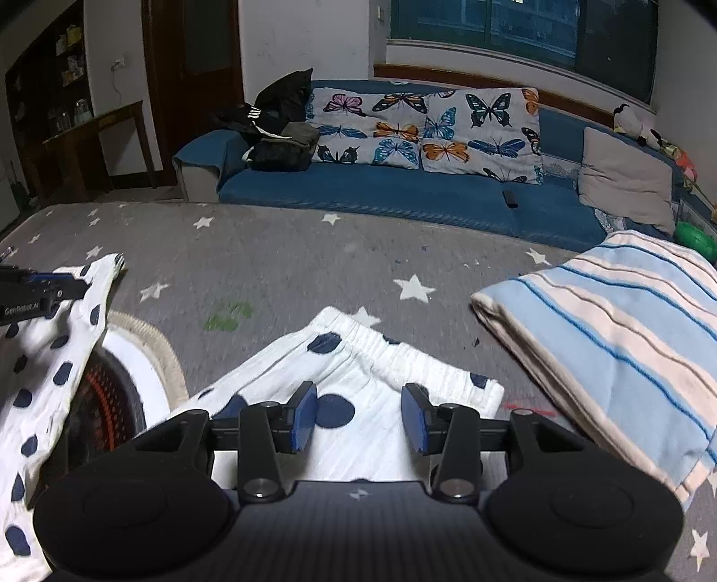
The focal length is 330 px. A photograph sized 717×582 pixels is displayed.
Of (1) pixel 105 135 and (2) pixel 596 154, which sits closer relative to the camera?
(2) pixel 596 154

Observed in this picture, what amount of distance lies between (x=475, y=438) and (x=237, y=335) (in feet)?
0.554

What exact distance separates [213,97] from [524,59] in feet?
6.760

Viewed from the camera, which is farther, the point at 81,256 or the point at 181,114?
the point at 181,114

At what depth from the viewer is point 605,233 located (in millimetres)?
1004

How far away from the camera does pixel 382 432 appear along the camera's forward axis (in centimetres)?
15.3

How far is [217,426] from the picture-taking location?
3.41 inches

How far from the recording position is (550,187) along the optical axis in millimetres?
1288

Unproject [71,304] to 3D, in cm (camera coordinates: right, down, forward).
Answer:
(-25.6, -0.5, 21.7)

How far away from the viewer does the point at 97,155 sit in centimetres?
207.4

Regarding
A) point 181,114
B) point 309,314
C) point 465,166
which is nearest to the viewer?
point 309,314

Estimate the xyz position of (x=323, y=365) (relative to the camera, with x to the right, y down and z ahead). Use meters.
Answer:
(-0.018, 0.029, 0.175)

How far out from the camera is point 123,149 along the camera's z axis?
202.9 centimetres

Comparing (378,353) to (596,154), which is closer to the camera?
(378,353)

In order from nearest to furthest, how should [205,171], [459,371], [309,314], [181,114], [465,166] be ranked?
1. [459,371]
2. [309,314]
3. [205,171]
4. [465,166]
5. [181,114]

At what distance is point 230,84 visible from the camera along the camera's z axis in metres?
1.657

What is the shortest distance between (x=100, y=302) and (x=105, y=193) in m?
3.210

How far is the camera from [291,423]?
0.092 meters

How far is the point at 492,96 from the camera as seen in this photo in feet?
3.946

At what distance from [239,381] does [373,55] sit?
1996 millimetres

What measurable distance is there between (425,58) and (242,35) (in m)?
1.142

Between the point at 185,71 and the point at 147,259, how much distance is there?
2326 mm

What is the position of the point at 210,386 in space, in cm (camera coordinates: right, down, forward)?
(-8.4, 4.3, 17.3)
